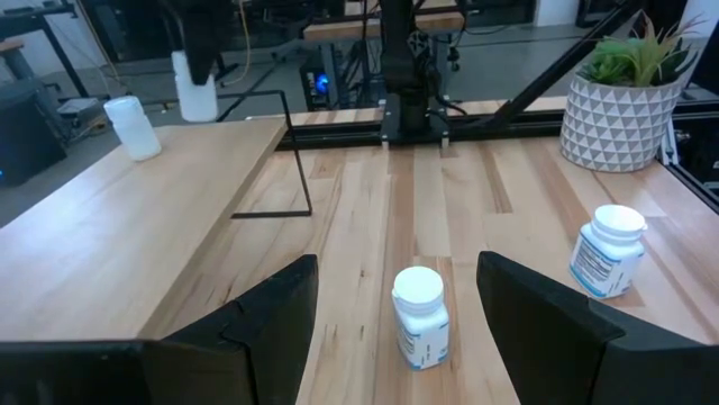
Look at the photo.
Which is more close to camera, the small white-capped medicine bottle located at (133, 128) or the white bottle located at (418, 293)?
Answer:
the white bottle
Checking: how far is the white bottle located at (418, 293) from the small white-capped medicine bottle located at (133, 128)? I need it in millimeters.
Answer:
about 329 mm
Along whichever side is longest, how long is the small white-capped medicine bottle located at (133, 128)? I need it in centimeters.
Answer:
about 6 cm
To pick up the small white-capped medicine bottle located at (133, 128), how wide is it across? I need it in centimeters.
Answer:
about 3 cm
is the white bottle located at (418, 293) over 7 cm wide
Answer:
no
